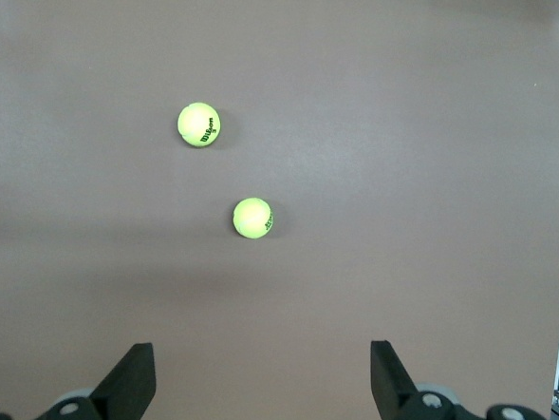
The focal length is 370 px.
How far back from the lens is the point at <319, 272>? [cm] 67.2
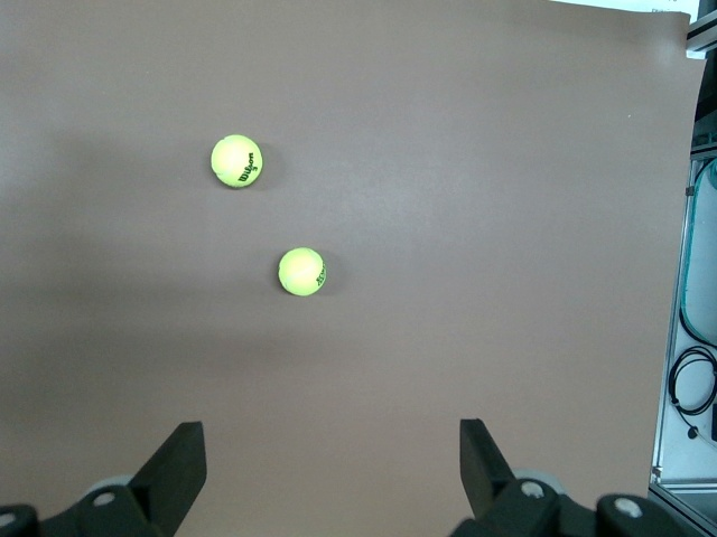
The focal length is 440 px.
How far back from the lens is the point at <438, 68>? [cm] 64.9
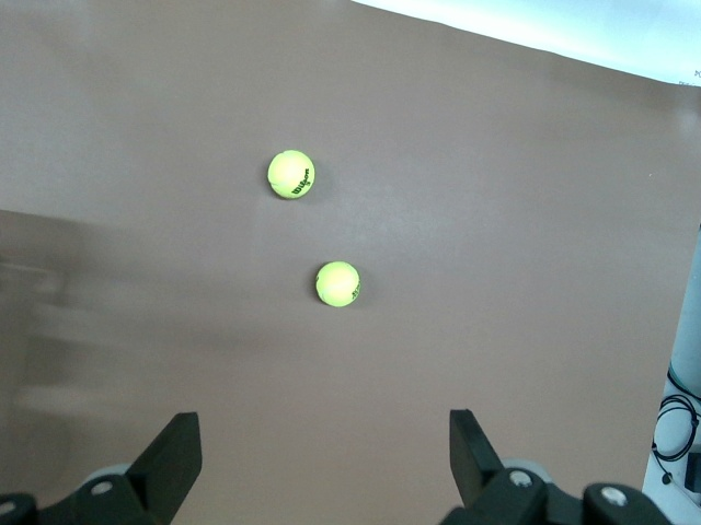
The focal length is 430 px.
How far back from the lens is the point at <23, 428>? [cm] 63.2
